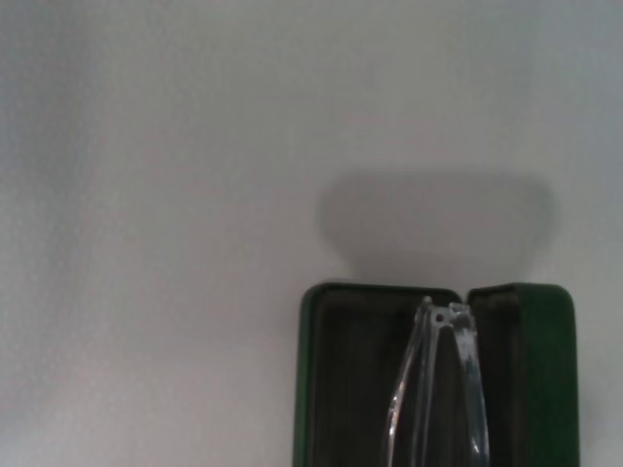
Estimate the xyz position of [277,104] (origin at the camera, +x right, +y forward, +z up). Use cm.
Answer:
(-1.7, 25.0, 5.5)

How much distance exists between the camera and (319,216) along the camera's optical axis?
0.25 m

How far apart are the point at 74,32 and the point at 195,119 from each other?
5.5 centimetres

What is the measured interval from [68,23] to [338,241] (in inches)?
5.35

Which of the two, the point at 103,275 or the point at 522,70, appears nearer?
the point at 103,275

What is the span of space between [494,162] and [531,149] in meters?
0.02

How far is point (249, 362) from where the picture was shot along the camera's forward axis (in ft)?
0.76

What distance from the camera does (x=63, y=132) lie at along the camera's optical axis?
224mm

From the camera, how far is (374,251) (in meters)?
0.25

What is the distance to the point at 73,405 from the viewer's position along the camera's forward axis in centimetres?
21.3

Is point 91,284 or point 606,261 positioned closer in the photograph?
point 91,284

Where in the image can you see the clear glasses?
(471, 374)

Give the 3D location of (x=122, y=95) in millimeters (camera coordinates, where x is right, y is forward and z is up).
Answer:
(-76, 232, 54)

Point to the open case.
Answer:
(321, 390)

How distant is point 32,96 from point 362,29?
141mm

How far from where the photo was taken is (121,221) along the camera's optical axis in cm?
22.6

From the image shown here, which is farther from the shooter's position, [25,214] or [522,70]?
[522,70]

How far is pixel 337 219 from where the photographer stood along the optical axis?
24.9 centimetres

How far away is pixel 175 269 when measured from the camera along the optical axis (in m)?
0.23
